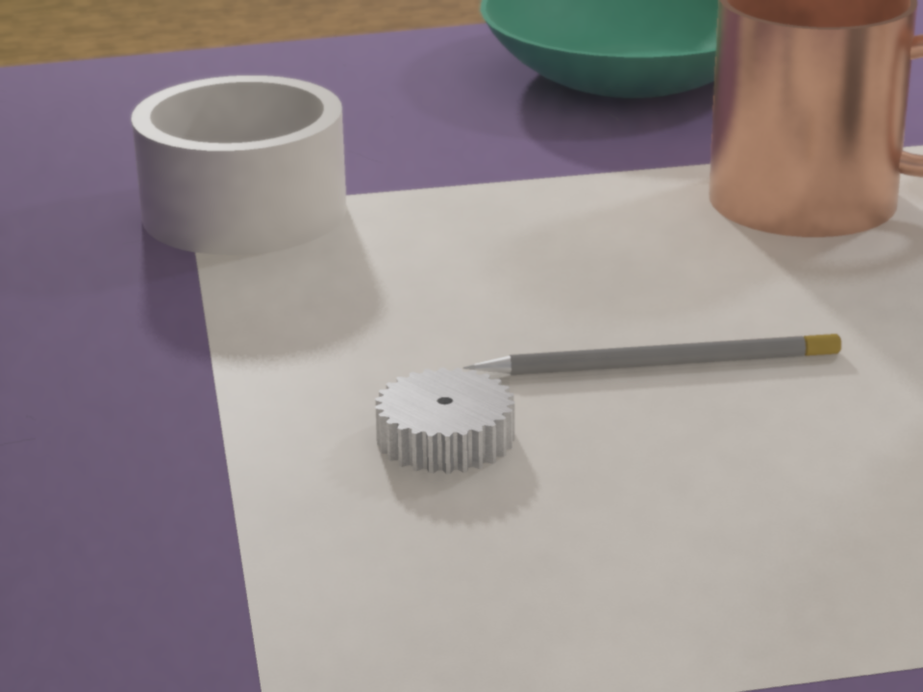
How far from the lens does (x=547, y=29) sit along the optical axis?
1.038 meters

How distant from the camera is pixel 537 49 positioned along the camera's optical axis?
0.943 meters

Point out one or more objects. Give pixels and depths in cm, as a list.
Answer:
- gear [445,420]: 65.8 cm

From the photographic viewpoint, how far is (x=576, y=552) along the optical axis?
612 millimetres

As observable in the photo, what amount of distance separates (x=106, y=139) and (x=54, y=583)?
1.255 feet

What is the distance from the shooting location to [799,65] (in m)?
0.789

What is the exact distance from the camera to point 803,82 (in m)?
0.791

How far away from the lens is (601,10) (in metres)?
1.056

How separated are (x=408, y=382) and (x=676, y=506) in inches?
4.33

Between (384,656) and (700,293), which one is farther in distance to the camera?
(700,293)

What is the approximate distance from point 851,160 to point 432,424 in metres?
0.255

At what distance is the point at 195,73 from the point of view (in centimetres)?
102.1

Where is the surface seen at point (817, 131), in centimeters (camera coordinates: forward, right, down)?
(80.0, 15.0, -9.0)

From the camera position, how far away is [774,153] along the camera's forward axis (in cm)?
81.0

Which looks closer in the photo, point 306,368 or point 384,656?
point 384,656

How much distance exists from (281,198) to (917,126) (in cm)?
33.0

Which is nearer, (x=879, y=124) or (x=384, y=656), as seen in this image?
(x=384, y=656)

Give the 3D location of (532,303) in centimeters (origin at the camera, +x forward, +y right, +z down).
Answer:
(77.1, 2.9, -1.7)
